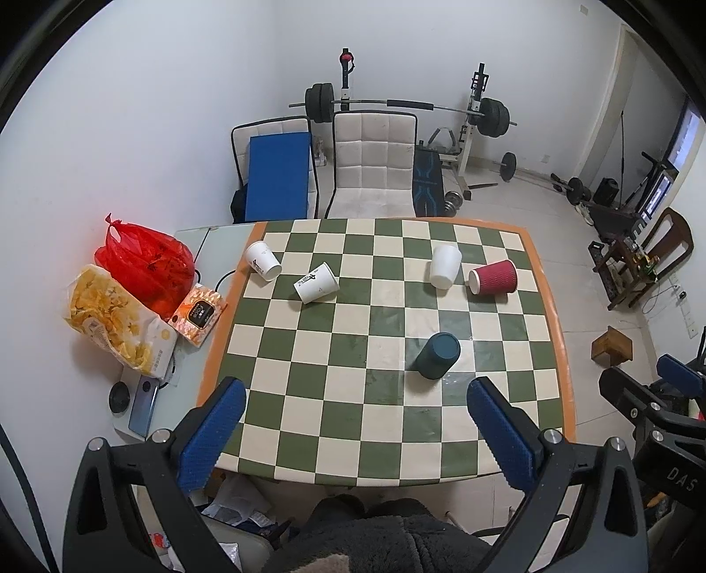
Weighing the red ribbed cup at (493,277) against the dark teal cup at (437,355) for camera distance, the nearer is the dark teal cup.
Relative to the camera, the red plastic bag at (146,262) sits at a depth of 50.7 cm.
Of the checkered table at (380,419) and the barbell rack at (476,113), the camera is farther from the barbell rack.
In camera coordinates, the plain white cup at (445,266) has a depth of 60.0 cm.
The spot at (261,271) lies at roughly 62.7 cm from the camera.
